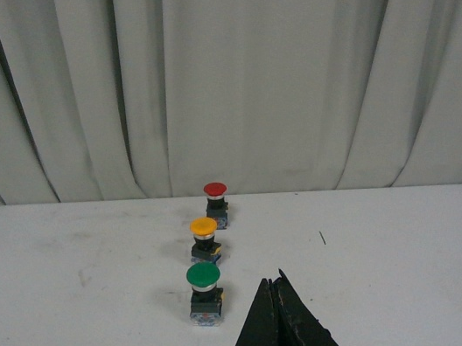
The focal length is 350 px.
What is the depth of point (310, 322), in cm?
7.8
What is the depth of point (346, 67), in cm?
56.3
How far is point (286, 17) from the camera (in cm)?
51.2
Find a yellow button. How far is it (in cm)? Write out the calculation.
Pixel: (201, 226)
Edge pixels: (190, 226), (216, 226)
Size in the image = 216 - 190 = 26 px
True size ≈ 3.6 cm
Distance from the camera = focal length × true size / size in the image = 350 × 3.6 / 26 = 48.5 cm
